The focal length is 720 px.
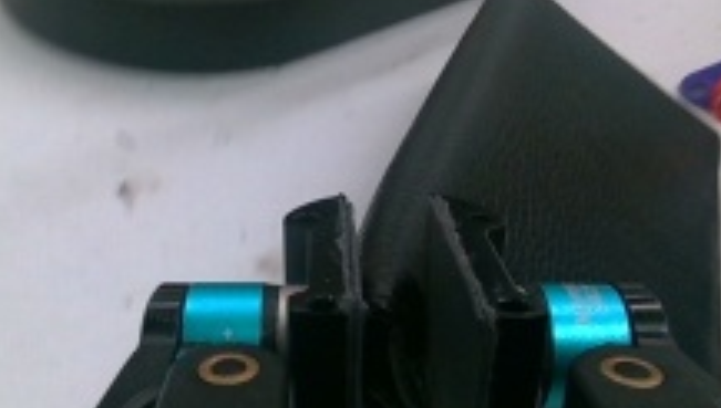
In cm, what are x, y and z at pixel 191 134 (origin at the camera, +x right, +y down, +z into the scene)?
(-5.6, -2.3, 23.8)

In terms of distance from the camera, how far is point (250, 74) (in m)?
0.271

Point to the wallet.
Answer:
(569, 154)

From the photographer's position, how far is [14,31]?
27.1 centimetres

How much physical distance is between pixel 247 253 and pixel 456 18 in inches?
6.98

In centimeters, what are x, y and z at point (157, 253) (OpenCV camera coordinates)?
(-5.6, 1.4, 19.5)

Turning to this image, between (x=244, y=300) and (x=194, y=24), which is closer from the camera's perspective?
(x=244, y=300)

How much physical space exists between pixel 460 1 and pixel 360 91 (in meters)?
0.098

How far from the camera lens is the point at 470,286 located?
8.6cm

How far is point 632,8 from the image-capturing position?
0.369 meters

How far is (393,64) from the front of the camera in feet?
0.957

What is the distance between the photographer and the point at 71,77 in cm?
25.3

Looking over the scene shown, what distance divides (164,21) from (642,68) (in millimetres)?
202

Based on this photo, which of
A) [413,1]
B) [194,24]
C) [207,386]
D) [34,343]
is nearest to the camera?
[207,386]

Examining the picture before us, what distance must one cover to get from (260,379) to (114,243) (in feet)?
0.452

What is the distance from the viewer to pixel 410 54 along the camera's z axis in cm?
30.0

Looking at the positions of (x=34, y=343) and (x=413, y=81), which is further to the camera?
(x=413, y=81)

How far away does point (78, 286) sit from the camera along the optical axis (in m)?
0.182
